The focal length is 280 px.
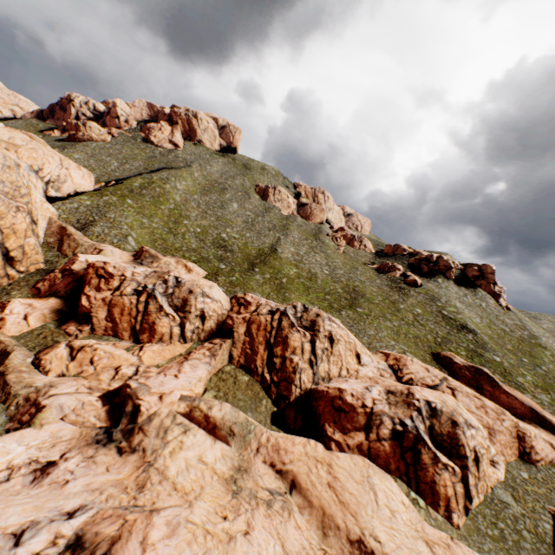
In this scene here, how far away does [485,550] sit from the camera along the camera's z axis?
20922mm

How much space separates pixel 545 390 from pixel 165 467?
2074 inches

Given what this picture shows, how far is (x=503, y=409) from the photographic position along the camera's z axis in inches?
1276

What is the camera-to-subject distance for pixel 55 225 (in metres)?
43.8

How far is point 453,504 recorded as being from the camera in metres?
22.4

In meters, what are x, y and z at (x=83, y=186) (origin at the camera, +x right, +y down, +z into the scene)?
(-39.55, -18.49, 56.62)

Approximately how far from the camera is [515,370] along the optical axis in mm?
44531

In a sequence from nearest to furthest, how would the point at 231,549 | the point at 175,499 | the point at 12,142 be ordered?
the point at 231,549, the point at 175,499, the point at 12,142

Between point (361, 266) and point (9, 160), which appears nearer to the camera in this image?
point (9, 160)

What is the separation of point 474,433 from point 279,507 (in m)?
19.9

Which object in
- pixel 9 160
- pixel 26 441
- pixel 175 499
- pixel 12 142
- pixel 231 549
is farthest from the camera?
pixel 12 142

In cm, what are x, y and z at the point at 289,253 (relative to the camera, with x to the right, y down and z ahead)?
(271, -551, 6412)

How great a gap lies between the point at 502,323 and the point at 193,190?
78816mm

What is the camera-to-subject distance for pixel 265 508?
17.7 metres

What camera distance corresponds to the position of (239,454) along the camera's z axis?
22266 mm

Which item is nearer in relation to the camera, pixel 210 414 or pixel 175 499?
pixel 175 499

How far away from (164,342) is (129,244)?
954 inches

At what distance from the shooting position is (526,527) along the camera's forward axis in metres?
23.2

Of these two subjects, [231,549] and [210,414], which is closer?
[231,549]

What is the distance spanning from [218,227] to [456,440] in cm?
5740

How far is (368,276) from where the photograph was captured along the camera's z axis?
67938mm

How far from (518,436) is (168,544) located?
1447 inches

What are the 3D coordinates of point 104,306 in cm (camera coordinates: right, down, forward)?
(-1939, 326, 3109)
